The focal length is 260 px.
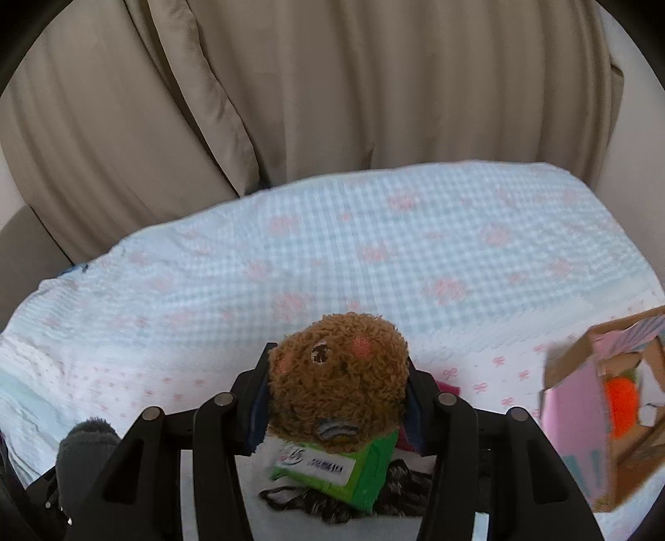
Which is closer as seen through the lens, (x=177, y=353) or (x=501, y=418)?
(x=501, y=418)

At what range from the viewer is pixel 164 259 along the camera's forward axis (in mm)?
471

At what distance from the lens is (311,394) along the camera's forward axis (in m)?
0.087

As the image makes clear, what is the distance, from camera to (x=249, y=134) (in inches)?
20.87

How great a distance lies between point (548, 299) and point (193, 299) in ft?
1.756

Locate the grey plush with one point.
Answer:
(87, 450)

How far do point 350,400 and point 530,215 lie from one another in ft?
1.513

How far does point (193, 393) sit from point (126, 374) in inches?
6.36

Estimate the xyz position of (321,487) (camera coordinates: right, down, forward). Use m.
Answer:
(-0.008, 0.151, 0.147)

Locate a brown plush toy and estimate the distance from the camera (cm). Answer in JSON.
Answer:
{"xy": [341, 354], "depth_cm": 8.9}

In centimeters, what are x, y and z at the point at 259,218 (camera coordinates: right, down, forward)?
(-13.2, -12.2, 44.3)

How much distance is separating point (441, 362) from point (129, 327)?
20.21 inches

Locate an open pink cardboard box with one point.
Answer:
[582, 425]

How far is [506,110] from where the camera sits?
1.352 ft

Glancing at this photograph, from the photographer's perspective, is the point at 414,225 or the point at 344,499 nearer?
the point at 344,499

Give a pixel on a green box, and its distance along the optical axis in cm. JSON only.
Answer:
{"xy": [353, 475], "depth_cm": 14.8}

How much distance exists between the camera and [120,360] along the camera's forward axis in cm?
31.8

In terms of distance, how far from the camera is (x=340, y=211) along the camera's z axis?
409 mm

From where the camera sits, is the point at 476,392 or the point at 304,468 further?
the point at 476,392

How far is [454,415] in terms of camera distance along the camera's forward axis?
6.5cm

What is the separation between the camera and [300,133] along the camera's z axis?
0.479 meters
